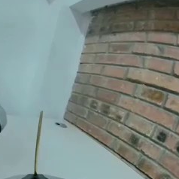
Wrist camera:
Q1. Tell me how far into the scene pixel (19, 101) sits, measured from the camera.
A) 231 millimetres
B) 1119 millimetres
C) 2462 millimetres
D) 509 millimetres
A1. D)

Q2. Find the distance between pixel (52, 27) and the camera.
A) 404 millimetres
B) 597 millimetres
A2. B)

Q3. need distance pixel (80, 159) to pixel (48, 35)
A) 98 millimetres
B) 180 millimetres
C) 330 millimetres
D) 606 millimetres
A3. D)

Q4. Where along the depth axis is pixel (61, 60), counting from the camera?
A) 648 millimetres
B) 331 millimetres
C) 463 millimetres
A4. A)

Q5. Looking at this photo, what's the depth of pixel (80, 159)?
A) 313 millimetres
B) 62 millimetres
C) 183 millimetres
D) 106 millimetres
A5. A)

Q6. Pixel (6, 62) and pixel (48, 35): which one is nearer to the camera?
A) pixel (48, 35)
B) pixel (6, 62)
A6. B)

